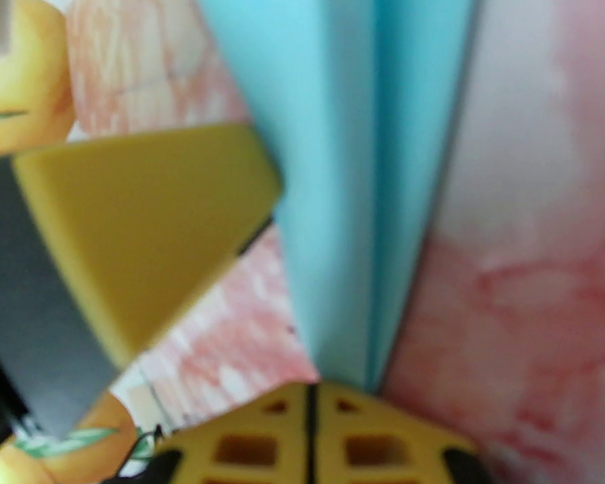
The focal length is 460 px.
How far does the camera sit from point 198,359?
23.8 centimetres

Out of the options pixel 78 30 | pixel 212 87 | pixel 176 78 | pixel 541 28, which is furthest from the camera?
pixel 78 30

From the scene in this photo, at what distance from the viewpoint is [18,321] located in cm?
6.4

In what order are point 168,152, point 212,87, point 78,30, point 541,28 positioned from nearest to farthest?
1. point 541,28
2. point 168,152
3. point 212,87
4. point 78,30

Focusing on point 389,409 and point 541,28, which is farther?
point 389,409

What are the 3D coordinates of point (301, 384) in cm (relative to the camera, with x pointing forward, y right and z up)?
(9.0, 0.0, -2.9)

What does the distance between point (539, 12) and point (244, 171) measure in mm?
50

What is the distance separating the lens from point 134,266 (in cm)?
6.2

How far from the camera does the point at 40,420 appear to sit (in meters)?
0.07

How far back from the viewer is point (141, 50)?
0.575 feet

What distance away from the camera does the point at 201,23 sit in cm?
11.3

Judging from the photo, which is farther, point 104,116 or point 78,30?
point 78,30

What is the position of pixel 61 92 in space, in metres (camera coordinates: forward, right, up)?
(0.575, -0.364, 0.211)

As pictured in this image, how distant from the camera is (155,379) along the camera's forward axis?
1.695 feet

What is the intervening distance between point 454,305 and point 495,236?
0.01 metres

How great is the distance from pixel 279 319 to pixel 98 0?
0.844 feet

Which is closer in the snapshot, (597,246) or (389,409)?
(597,246)

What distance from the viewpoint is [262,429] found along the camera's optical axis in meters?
0.07

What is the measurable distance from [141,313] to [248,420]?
2.9 centimetres

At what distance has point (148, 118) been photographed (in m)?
0.19

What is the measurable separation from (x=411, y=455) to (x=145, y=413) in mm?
663

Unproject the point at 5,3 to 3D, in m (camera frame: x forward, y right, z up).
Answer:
(0.095, -0.089, 0.066)

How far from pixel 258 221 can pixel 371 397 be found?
4.6 cm
